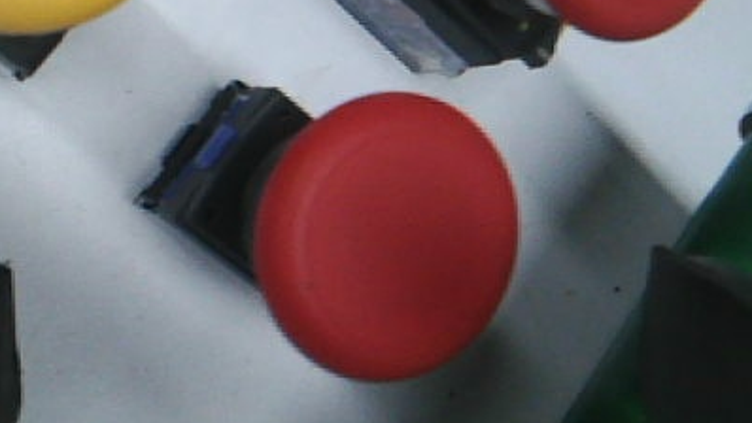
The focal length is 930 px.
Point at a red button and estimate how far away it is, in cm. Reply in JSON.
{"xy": [386, 231], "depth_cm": 12.3}
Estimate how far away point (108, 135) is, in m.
0.185
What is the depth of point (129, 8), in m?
0.186
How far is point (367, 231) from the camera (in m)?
0.122
